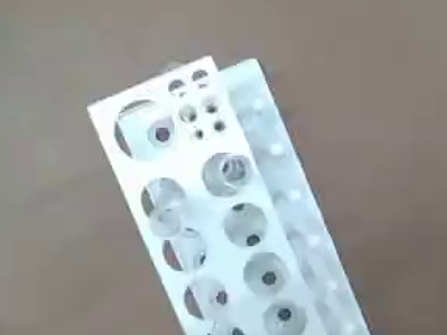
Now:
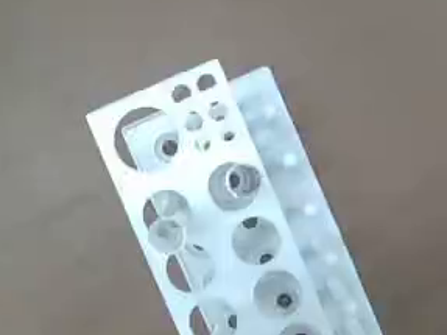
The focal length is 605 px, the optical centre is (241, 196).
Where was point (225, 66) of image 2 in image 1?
[216, 60]
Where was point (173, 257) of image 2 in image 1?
[168, 242]
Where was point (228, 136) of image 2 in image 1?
[219, 126]
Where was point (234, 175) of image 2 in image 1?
[226, 165]
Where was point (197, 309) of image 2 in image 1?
[190, 290]
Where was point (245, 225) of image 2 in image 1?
[235, 209]
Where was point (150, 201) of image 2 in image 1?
[146, 189]
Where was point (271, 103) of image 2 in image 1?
[259, 94]
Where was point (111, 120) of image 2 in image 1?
[111, 113]
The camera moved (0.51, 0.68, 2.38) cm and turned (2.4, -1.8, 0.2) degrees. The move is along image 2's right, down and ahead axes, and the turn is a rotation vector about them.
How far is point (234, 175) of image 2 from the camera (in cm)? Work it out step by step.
Match in image 1: (226, 165)
Lens distortion: small
Corrected for the turn = (226, 165) rotated by (-2.4, 1.8, -0.2) degrees = (245, 190)
Parallax in y = 190 − 175 = 15 px
Pixels from centre = 190 − 196 = -6 px
Depth = (focal length × move down − pixels from centre × move ahead) / parallax = (605 × 0.68 − (-6) × 2.38) / 15 = (411.4 − (-14.28)) / 15 = 425.68 / 15 = 28.4 cm
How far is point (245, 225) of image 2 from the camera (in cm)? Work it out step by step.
Match in image 1: (235, 209)
Lens distortion: small
Corrected for the turn = (235, 209) rotated by (-2.4, 1.8, -0.2) degrees = (254, 234)
Parallax in x = 254 − 245 = 9 px, too small to triangulate
Depth ≈ 29.0 cm
